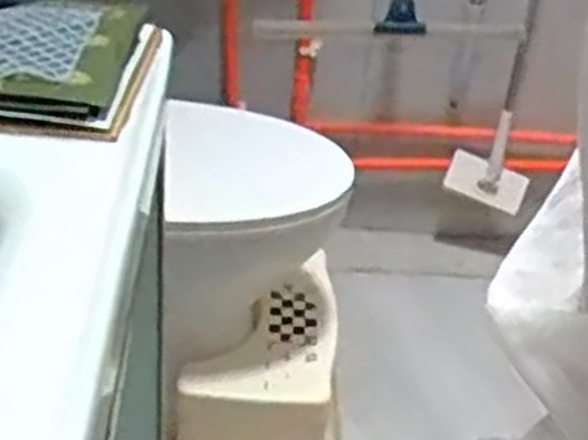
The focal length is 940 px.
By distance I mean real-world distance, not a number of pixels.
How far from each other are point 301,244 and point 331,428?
299mm

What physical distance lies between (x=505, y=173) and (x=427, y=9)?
0.36m

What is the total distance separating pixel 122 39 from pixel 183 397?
78.9 centimetres

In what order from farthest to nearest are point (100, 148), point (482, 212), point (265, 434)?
1. point (482, 212)
2. point (265, 434)
3. point (100, 148)

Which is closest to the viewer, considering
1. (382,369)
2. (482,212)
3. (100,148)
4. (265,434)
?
(100,148)

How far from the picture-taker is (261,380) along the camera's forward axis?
4.238 ft

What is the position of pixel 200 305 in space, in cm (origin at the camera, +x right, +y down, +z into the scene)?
(-12.5, 11.5, 125.2)

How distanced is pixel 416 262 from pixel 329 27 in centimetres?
52.3

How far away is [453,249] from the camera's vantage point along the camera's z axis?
193.1cm

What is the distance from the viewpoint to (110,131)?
20.47 inches

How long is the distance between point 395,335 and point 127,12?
128.8 centimetres

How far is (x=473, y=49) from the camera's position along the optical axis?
1.77 meters

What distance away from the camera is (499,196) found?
1.85m

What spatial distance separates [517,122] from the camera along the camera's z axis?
72.00 inches

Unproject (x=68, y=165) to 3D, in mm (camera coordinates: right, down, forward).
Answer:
(-120, -29, 503)

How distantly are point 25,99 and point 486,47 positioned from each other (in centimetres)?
137.7

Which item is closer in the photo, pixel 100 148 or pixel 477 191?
pixel 100 148

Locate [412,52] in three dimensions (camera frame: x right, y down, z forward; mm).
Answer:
(216, -305, 1728)

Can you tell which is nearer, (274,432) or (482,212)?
(274,432)

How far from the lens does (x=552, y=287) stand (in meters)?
0.31

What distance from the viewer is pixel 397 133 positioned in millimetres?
1844

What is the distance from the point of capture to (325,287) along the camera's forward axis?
59.91 inches

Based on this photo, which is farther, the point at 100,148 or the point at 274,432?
the point at 274,432
